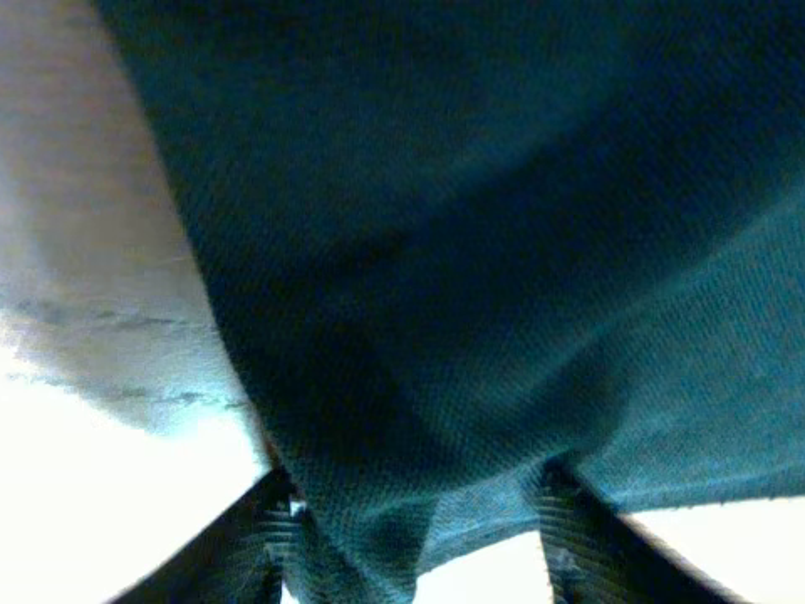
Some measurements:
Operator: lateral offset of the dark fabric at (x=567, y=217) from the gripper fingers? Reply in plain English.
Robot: The horizontal offset in the image from the tool tip to the dark fabric at (x=567, y=217) is 20 mm to the right.
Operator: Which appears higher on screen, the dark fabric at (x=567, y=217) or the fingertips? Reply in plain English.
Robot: The dark fabric at (x=567, y=217) is higher in the frame.
